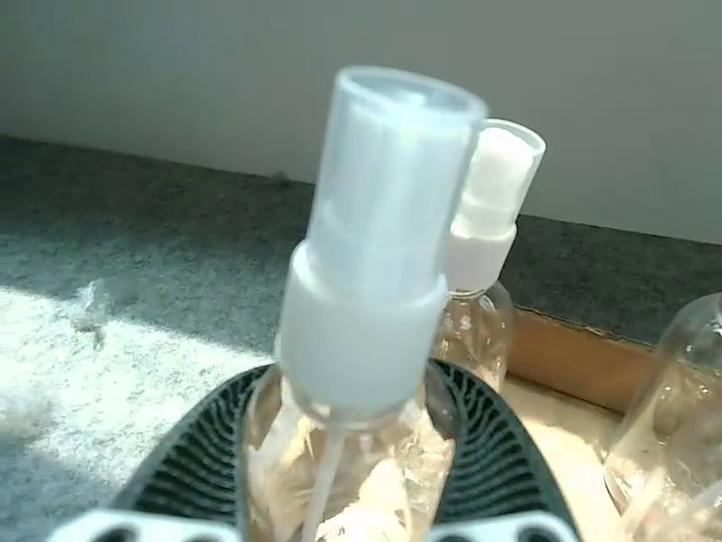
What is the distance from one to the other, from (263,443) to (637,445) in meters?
0.148

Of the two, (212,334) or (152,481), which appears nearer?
(152,481)

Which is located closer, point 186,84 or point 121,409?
point 121,409

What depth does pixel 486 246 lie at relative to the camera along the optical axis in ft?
0.434

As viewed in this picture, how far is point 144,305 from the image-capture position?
295 millimetres

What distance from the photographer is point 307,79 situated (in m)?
0.344

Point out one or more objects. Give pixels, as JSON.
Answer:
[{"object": "clear bottle", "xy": [340, 475]}]

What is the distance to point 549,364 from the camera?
0.228 meters

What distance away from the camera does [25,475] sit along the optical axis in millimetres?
215

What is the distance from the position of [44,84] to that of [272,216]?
24.5 cm

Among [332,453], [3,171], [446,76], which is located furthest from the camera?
[3,171]

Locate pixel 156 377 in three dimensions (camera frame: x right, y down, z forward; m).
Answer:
(-0.108, 0.053, 0.254)

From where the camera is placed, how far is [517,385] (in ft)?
0.784

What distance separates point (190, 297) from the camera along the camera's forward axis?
29.9 cm

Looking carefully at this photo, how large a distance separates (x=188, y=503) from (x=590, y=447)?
18.6cm

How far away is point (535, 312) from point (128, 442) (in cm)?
18.9

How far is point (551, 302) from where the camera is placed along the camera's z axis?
0.934ft

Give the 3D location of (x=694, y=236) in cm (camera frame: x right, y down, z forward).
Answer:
(20.2, -2.2, 32.1)
